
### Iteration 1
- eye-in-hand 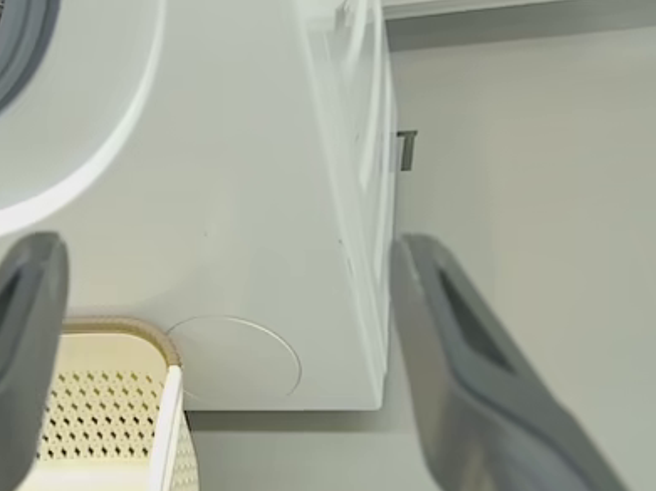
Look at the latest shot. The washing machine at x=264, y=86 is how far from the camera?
40.5 cm.

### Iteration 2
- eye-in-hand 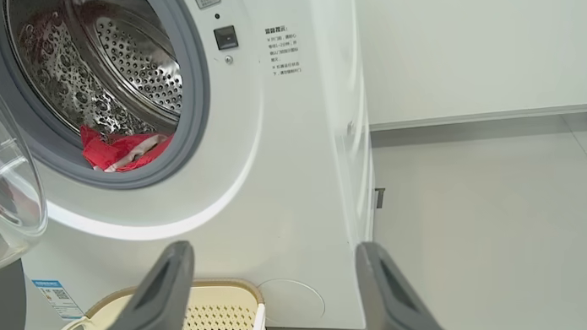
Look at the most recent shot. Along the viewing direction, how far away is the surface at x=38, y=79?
54.0 cm.

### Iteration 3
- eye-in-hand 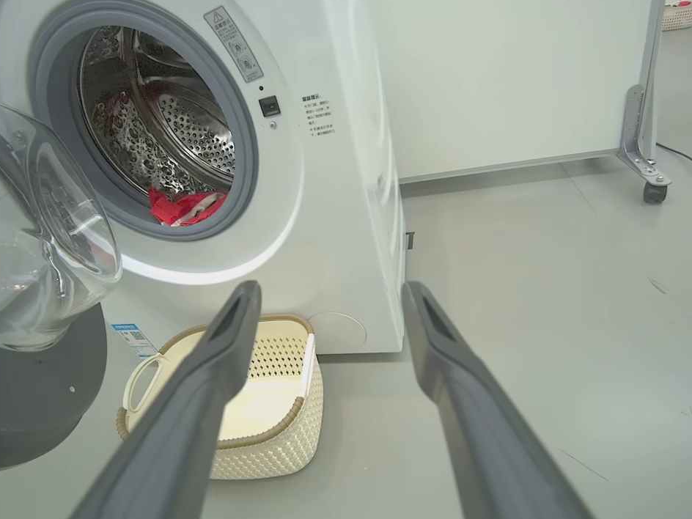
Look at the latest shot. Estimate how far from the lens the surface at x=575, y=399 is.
46.1 cm.
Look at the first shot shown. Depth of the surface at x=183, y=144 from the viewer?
43.2 cm.
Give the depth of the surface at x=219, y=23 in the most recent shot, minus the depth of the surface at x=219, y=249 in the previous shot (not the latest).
-17.4 cm.
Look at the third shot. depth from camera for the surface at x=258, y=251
48.4 cm.
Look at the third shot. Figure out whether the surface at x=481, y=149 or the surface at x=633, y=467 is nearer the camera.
The surface at x=633, y=467.
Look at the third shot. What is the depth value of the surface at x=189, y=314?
57.1 cm.
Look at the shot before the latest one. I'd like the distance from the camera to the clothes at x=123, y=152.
51.1 cm.
